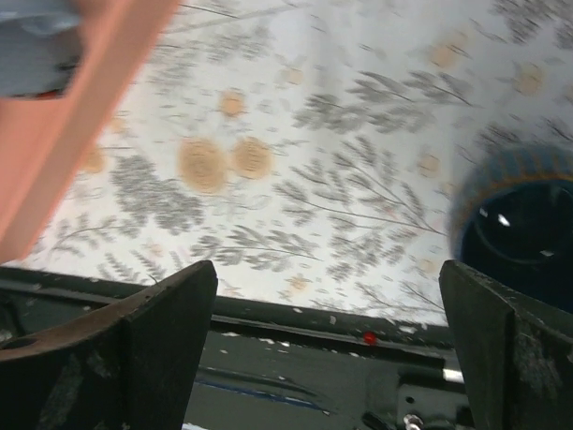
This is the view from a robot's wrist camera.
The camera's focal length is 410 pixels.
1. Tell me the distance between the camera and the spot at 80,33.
0.286 meters.
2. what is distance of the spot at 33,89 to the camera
0.271 meters.
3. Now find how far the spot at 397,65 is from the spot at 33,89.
0.226 meters.
